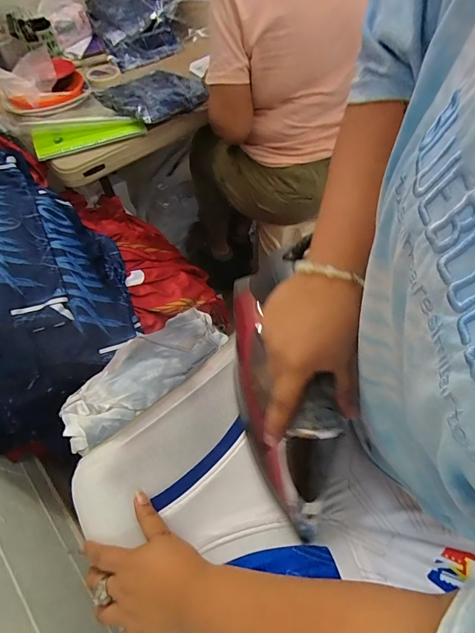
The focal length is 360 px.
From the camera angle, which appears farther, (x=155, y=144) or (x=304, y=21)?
(x=155, y=144)

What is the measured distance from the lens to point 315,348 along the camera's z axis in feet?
0.96

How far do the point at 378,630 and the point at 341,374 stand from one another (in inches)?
6.81

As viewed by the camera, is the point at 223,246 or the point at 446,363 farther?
the point at 223,246

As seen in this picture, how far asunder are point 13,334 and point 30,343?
0.03 meters

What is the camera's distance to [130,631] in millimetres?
326

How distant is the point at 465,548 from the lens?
0.34 m

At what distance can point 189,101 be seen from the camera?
925mm

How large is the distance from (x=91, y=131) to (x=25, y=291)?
0.47 m

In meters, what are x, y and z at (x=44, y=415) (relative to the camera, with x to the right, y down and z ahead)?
(-0.367, 0.192, 0.678)

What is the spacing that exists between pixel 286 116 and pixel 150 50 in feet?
1.95

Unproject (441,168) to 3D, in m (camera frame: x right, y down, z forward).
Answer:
(0.094, -0.067, 0.169)

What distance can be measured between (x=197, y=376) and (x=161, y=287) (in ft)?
1.29

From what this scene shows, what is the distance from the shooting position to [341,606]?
207mm

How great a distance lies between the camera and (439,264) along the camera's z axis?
16.6 cm

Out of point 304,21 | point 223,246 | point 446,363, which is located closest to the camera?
point 446,363

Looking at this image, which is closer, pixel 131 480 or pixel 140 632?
pixel 140 632

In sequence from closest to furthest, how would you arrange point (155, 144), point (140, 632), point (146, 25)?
point (140, 632) < point (155, 144) < point (146, 25)

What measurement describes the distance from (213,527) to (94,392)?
0.28m

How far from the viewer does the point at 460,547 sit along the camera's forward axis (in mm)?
337

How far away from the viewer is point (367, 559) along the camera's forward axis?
13.23 inches

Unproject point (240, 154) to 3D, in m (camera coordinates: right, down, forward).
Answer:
(0.010, -0.373, 0.873)

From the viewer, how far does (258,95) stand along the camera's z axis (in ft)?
2.56
